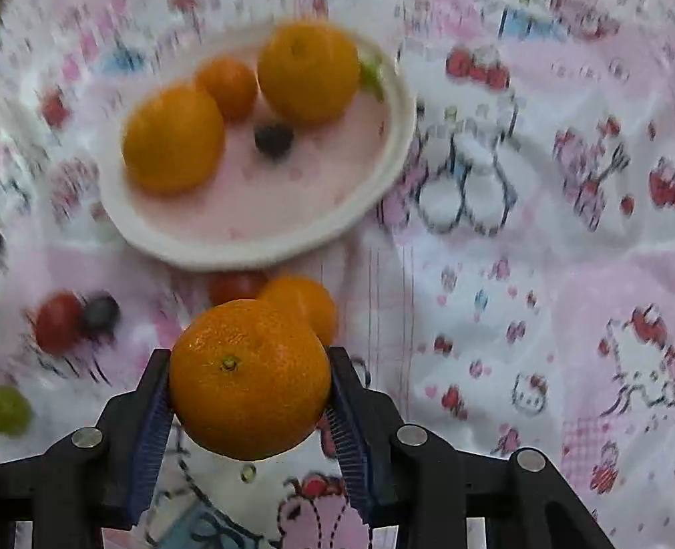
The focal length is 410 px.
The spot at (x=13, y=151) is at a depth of 10.3 in.
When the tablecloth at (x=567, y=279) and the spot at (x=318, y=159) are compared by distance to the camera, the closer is the tablecloth at (x=567, y=279).
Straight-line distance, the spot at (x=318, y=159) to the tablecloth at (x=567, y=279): 6.1 in.
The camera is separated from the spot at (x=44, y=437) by 7.2 in.
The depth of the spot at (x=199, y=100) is 8.2 in.
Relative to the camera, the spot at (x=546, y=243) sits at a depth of 7.5 in.
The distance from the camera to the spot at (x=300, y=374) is 3.8 in.
